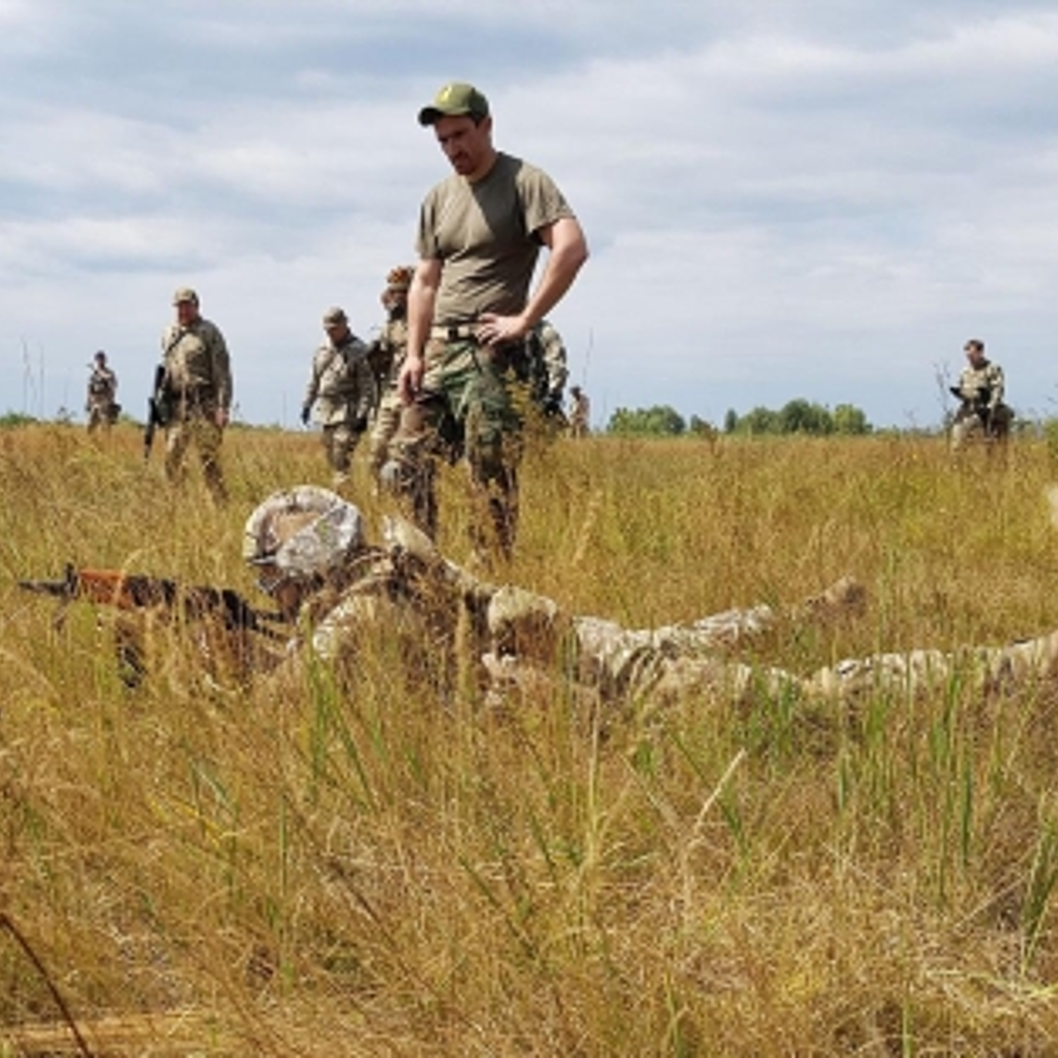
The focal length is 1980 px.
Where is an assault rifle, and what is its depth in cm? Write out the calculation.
Position in the image: (183, 601)
Opposite edges: (21, 581), (281, 638)
Apparent size = √((281 − 21)² + (638 − 581)²) = 266 px
True size ≈ 50.3 cm
Distance from the camera = focal length × true size ÷ apparent size = 1980 × 50.3 ÷ 266 = 374.4 cm
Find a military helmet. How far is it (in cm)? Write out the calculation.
Position in the image: (301, 534)
Opposite edges: (244, 554), (362, 517)
Apparent size = √((362 − 244)² + (554 − 517)²) = 124 px
True size ≈ 25.8 cm
Distance from the camera = focal length × true size ÷ apparent size = 1980 × 25.8 ÷ 124 = 412.0 cm
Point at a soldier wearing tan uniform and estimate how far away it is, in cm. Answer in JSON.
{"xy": [577, 648], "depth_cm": 371.4}
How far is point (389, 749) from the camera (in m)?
3.290
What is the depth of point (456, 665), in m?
3.666
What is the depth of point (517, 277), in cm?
566.5
